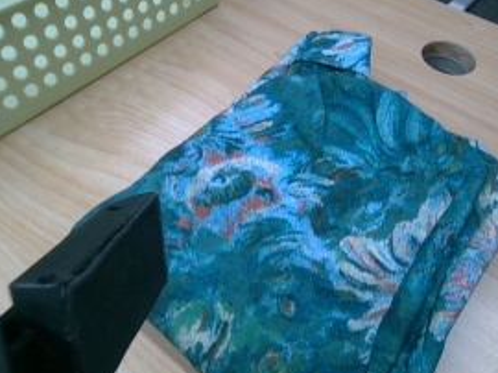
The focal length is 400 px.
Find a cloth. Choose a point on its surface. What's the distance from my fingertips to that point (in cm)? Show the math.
Where the fingertips would meet: at (329, 202), depth ≈ 11.2 cm
Cloth: at (338, 209), depth ≈ 24.4 cm
Ahead = object depth - fingertip depth = 24.4 - 11.2 = 13.2 cm
Right of the fingertips ≈ 1.6 cm
Down from the fingertips ≈ 1.2 cm
Distance = √(ahead² + right² + down²) = √(13.2² + 1.6² + 1.2²) = 13.4 cm
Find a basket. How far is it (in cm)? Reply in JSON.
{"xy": [26, 26], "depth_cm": 25.0}
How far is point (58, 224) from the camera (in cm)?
24.3
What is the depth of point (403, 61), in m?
0.359
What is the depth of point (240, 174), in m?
0.250
